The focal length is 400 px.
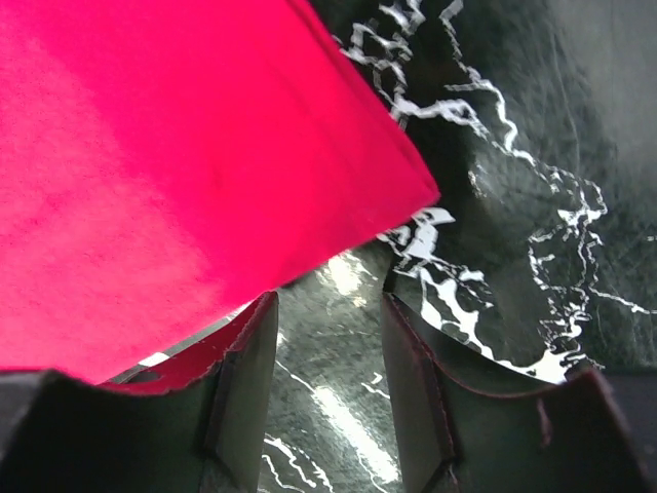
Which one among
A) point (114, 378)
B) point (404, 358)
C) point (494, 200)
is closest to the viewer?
point (404, 358)

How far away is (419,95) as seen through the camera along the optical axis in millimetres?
115

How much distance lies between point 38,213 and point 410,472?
16.2 cm

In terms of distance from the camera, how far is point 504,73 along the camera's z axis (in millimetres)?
109

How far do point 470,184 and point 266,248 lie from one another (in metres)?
0.074

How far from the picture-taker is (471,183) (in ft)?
0.411

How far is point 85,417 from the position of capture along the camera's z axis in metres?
0.041

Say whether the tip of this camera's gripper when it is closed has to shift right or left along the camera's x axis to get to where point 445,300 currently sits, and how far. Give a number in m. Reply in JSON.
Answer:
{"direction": "right", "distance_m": 0.043}

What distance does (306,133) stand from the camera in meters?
0.124

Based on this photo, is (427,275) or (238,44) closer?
(238,44)

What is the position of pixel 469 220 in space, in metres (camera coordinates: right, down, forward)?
(0.045, -0.010, 0.131)

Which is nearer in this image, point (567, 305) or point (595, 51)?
point (595, 51)

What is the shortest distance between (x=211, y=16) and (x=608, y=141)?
0.118m

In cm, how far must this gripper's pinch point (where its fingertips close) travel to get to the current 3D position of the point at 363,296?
1.4

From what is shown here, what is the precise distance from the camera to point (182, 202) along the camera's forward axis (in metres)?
0.143

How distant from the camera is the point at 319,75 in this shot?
0.116 meters

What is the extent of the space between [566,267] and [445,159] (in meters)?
0.056

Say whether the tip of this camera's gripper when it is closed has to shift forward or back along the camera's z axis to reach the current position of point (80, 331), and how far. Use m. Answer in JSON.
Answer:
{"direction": "forward", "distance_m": 0.037}

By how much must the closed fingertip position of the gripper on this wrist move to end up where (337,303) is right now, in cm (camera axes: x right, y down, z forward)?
(0.4, 0.1, 0.7)

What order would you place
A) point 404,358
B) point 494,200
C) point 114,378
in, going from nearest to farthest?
point 404,358 < point 494,200 < point 114,378

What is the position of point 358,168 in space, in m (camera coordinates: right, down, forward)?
(0.008, -0.026, 0.127)

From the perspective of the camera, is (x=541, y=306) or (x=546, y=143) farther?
(x=541, y=306)

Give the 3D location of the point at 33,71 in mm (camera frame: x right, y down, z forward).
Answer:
(-96, -58, 128)

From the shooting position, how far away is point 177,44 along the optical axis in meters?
0.118

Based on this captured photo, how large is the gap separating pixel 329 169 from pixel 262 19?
4.6 centimetres

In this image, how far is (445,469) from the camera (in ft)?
0.225

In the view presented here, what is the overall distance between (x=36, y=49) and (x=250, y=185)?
3.06 inches
